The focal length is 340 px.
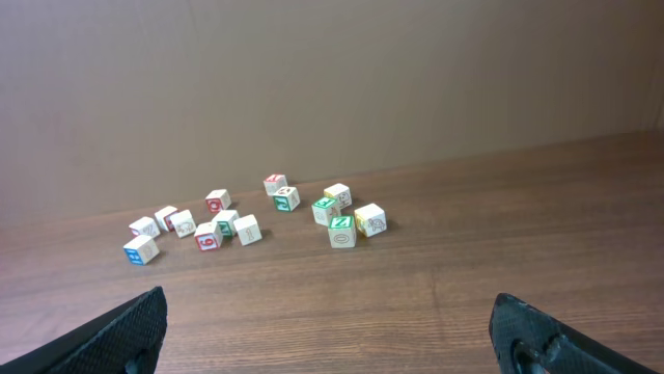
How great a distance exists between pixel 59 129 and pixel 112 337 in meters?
0.723

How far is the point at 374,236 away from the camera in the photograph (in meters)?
0.444

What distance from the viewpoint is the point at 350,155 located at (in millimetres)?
620

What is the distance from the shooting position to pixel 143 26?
0.534 m

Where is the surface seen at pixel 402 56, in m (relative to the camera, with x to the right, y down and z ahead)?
(0.118, -0.207, 0.539)

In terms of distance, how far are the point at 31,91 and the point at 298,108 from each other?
473 mm

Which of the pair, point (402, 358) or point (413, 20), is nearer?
point (402, 358)

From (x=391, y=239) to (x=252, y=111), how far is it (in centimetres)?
33.3

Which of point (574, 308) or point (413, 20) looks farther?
point (413, 20)

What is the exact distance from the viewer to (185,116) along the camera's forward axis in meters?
0.599

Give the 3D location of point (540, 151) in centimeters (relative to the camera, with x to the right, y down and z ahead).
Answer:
(36.4, -6.0, 57.5)

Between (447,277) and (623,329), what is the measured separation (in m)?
0.140

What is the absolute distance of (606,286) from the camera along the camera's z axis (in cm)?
30.3

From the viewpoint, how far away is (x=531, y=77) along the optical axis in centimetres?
54.3

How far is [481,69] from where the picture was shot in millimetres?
541

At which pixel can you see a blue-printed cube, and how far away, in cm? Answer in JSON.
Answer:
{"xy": [140, 248], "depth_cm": 48.1}

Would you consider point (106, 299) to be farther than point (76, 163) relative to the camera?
No

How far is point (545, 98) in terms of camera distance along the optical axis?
1.824 ft
